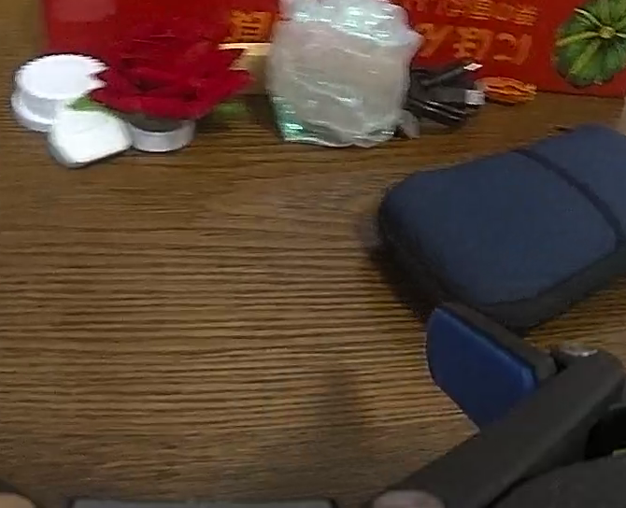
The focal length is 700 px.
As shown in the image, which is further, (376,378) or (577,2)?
(577,2)

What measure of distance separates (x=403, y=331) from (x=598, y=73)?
0.224 m

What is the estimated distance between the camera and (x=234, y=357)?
20.4cm

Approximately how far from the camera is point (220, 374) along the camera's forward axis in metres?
0.198

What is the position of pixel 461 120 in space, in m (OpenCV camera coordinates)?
(0.068, -0.058, 0.309)

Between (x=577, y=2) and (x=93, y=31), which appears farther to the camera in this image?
(x=577, y=2)

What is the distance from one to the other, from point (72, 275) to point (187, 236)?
43mm

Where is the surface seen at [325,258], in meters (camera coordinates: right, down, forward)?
(0.004, 0.002, 0.241)

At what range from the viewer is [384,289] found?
9.22 inches

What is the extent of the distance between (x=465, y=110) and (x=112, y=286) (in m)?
0.185

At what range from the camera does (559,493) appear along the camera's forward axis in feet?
0.221

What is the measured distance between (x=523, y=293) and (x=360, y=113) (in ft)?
0.350

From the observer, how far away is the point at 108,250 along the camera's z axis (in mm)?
225

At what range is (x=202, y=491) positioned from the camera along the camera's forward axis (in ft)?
0.556

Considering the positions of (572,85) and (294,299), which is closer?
(294,299)

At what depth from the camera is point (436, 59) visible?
335mm

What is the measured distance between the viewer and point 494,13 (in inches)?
12.59

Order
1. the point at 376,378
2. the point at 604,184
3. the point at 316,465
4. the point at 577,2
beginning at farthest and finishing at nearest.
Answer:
the point at 577,2 → the point at 604,184 → the point at 376,378 → the point at 316,465

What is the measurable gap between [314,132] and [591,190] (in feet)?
0.373

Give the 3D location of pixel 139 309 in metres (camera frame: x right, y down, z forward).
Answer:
(-0.052, 0.018, 0.209)

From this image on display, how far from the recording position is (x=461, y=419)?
0.200 m

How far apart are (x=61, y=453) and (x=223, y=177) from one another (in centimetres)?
12.9

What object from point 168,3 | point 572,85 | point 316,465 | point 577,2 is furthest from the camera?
point 572,85
